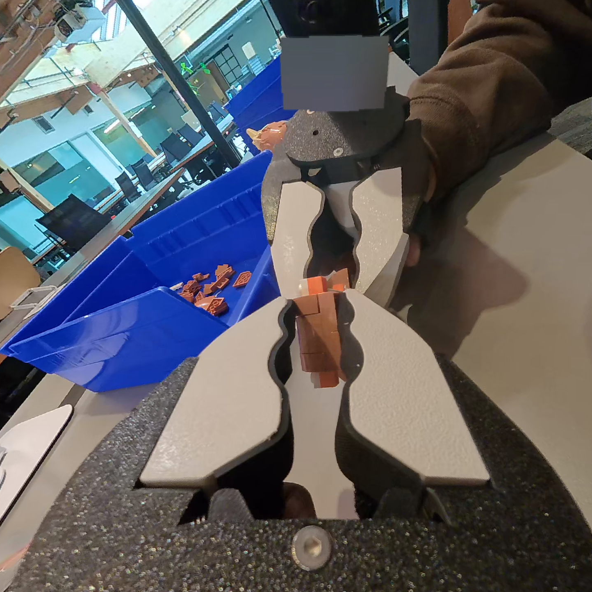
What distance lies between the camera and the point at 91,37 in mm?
5382

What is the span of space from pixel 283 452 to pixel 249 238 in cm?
37.1

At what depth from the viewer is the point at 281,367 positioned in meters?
0.10

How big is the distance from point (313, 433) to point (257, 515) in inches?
2.07

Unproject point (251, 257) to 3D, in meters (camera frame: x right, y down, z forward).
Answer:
(-0.056, -0.048, 0.442)

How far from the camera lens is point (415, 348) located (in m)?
0.09

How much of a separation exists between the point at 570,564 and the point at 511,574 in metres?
0.01

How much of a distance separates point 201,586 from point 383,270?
13.9 cm

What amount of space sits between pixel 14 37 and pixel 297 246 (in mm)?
7189

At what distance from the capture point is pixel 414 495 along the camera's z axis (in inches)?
2.31

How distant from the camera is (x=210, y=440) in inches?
2.72

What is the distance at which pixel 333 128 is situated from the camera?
0.658 ft

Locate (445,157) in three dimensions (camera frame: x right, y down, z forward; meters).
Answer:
(0.124, -0.113, 0.275)

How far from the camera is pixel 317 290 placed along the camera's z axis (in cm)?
14.0

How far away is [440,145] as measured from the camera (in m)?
0.27

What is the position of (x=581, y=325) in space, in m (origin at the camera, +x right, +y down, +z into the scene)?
(0.141, 0.015, 0.153)

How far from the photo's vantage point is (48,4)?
4.84 m

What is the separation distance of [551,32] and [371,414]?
0.36m
